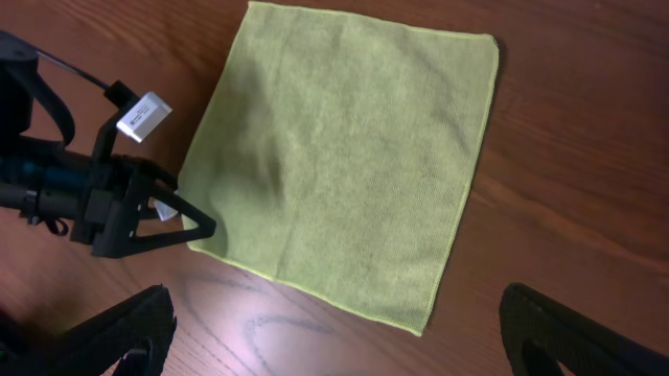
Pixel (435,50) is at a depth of 355 millimetres.
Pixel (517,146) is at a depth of 326 millimetres.
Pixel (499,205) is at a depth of 323 millimetres.
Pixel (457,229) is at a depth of 328 millimetres.
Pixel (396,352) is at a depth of 324 millimetres.
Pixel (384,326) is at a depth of 329 millimetres.
